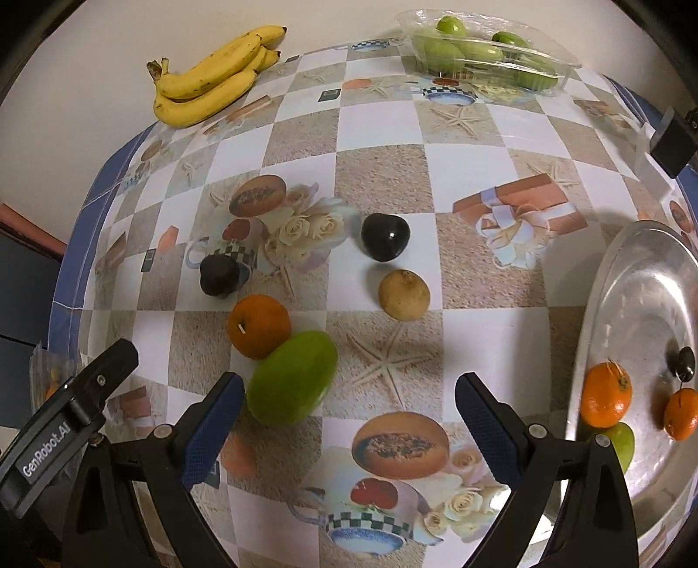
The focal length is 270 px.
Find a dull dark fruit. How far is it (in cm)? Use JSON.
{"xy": [384, 233], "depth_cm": 13.7}
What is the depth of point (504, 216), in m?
0.143
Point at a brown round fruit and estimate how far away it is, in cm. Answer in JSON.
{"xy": [403, 292], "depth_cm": 12.6}
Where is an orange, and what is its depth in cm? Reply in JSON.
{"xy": [258, 322], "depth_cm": 13.4}
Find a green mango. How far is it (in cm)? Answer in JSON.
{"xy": [289, 383], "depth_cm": 11.9}
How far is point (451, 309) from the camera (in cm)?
13.9
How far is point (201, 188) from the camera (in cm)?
21.5
